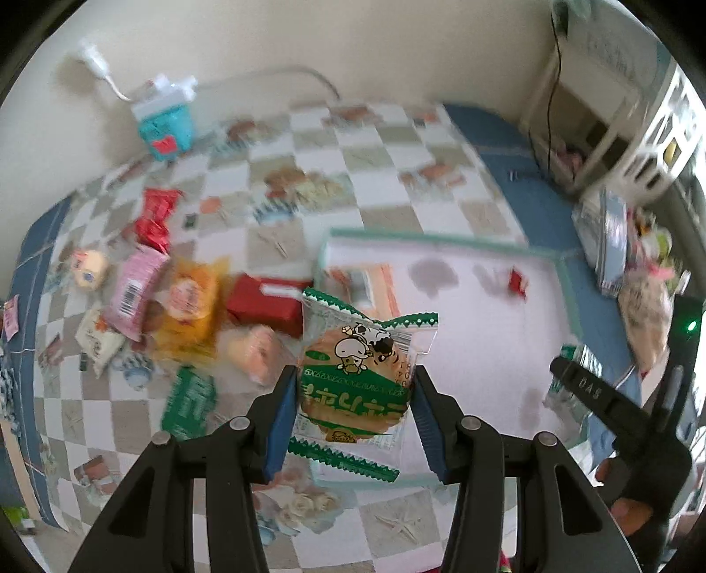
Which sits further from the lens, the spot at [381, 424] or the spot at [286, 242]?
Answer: The spot at [286, 242]
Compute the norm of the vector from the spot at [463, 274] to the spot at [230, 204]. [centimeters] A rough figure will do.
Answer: Approximately 29 centimeters
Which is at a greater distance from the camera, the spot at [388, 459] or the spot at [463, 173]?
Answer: The spot at [463, 173]
